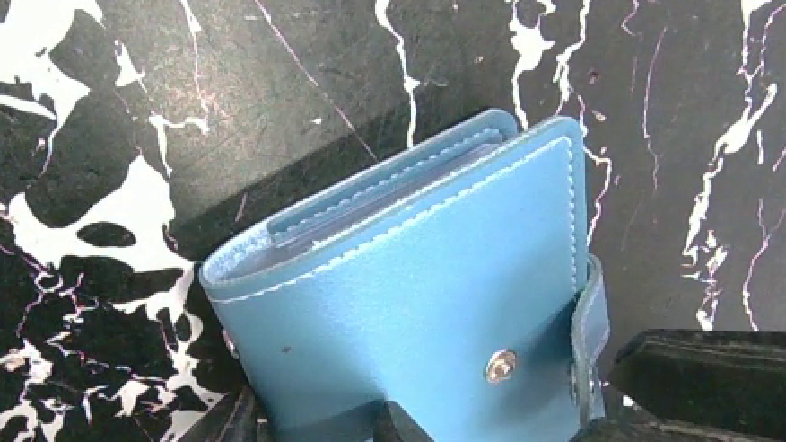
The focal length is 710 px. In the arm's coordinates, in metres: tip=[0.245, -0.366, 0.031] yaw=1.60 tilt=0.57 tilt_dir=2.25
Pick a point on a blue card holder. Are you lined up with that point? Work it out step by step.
Blue card holder: at (431, 284)
Where the gripper would land: (312, 410)
Error right in the picture ≈ 0.021 m
Error up in the picture ≈ 0.029 m
Picture right, in the arm's axes = (cos(yaw), sin(yaw)) = (cos(1.60), sin(1.60)) = (-0.029, 1.000)
Picture up, in the arm's axes = (-sin(yaw), cos(yaw)) = (-1.000, -0.029)
Move = error right × picture right + error up × picture up = 0.021 × (-0.029, 1.000) + 0.029 × (-1.000, -0.029) = (-0.030, 0.020) m
Goal = tip + move = (0.245, -0.366) + (-0.030, 0.020) = (0.215, -0.346) m
Length of the move = √((-0.030)² + 0.020²) = 0.036 m
Lined up (within 0.02 m)? 0.036 ≥ 0.02, so no
